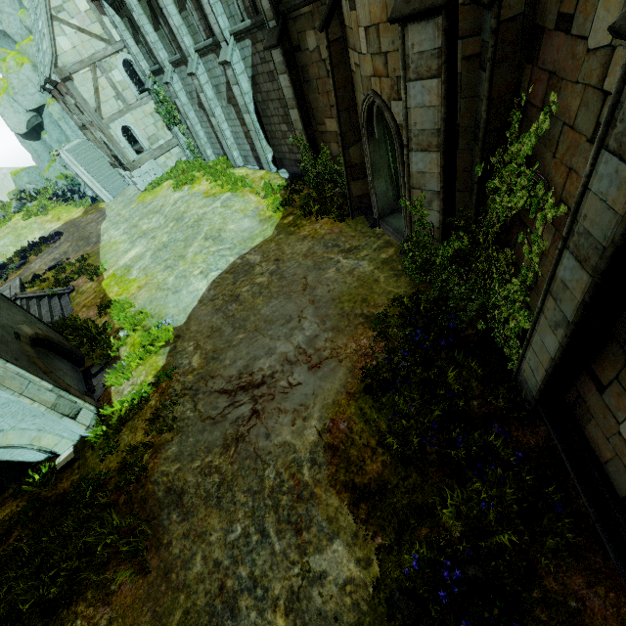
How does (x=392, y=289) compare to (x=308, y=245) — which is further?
(x=308, y=245)

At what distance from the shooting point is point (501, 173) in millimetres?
5660

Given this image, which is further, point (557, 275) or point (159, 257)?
point (159, 257)

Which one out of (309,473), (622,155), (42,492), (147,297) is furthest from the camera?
(147,297)

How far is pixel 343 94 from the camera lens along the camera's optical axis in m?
8.69

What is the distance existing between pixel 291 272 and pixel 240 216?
5748 millimetres

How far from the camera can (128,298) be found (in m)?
12.3

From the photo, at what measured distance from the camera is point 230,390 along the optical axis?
26.4 ft

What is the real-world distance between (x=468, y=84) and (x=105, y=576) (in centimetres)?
1106

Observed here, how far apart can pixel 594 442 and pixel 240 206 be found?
1475 centimetres

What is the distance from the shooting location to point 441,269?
7.55 metres

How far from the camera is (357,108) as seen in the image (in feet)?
29.2

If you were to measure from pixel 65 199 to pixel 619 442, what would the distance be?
39.2 meters

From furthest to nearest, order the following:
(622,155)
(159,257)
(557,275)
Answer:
(159,257) → (557,275) → (622,155)

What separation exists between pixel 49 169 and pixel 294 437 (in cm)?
4079

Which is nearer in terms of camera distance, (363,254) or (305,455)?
(305,455)

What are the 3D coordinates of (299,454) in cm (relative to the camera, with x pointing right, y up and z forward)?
(-27, -286, 632)

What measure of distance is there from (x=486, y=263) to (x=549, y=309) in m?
2.81

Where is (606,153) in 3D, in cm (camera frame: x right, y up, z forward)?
(268, 146, 286)

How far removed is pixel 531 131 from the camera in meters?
4.80

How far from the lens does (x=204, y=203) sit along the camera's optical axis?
53.4 ft

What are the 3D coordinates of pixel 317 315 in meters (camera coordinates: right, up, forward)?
(0.12, -0.07, 8.73)

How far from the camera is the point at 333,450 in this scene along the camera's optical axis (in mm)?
6145
